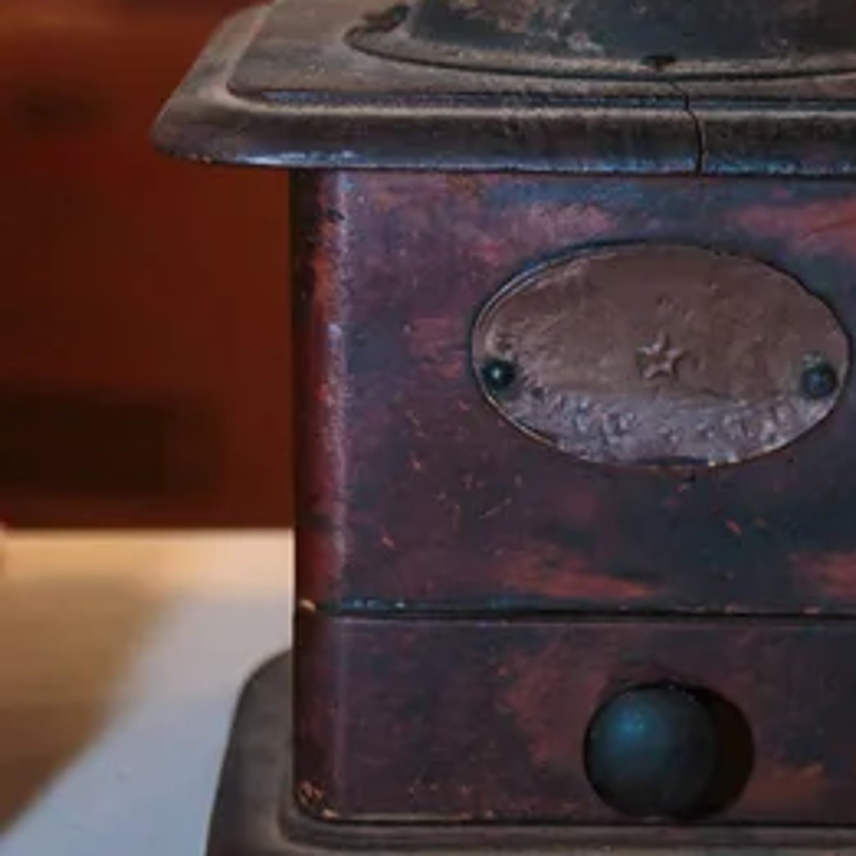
Q: camera to the grinder drawer distance pls
A: Approx. 26.7in
Q: Give me the range from the camera to the wooden base of grinder near (647, 854).
A: Approx. 27.0in
Q: How far would I have to move to get from the wooden base of grinder near (647, 854) to the grinder drawer near (657, 723) in a straight line?
A: Approx. 0.9in
Q: Compute the depth of the antique coffee grinder near (624, 359) in camera coordinates.
A: Approx. 26.5in
Q: how far away is the oval metal nameplate from the camera in this shot
A: Approx. 26.4in
Q: Work out how far the spot at (624, 257) is from the camera's viewpoint.
A: Approx. 26.3in
Q: Estimate, in the real 3D scene, the distance from the spot at (624, 257) to the spot at (726, 811).
A: Approx. 3.4in
